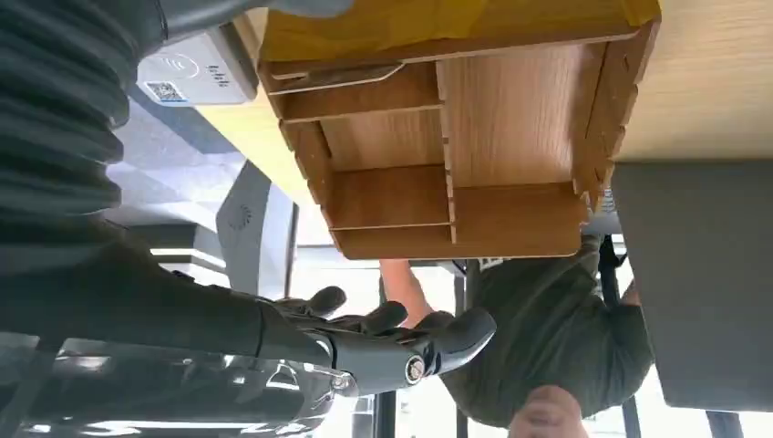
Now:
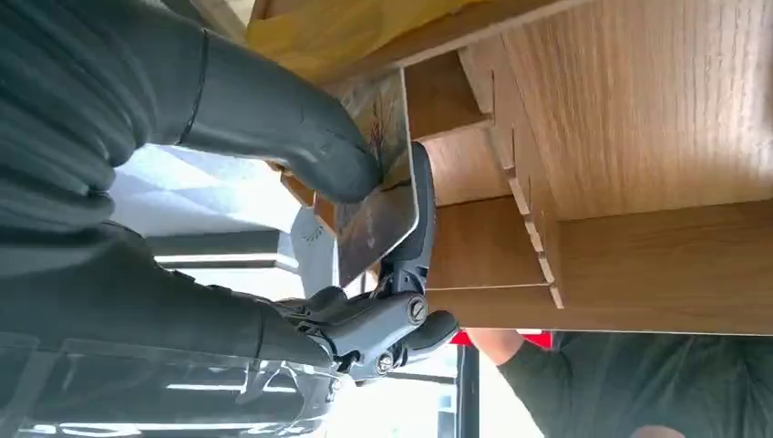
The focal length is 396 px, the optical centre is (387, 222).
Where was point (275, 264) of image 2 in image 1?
[191, 259]
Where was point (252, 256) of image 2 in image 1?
[168, 251]
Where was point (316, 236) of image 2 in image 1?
[244, 223]
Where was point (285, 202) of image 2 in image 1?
[207, 193]
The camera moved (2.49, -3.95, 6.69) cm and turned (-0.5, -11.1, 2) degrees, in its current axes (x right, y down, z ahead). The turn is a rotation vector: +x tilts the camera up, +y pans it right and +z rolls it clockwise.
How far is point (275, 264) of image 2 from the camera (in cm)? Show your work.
In image 1: (191, 259)
Lens distortion: small
With the camera's turn undone = (191, 259) rotated by (0.5, 11.1, -2) degrees = (280, 258)
Parallax in y = 258 - 264 = -6 px, too small to triangulate
Depth by eye ~ 331.4 cm
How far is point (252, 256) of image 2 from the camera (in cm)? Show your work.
In image 1: (168, 251)
Lens distortion: small
With the camera's turn undone = (168, 251) rotated by (0.5, 11.1, -2) degrees = (261, 251)
Parallax in x = 261 - 252 = 9 px, too small to triangulate
Depth by eye ~ 333.3 cm
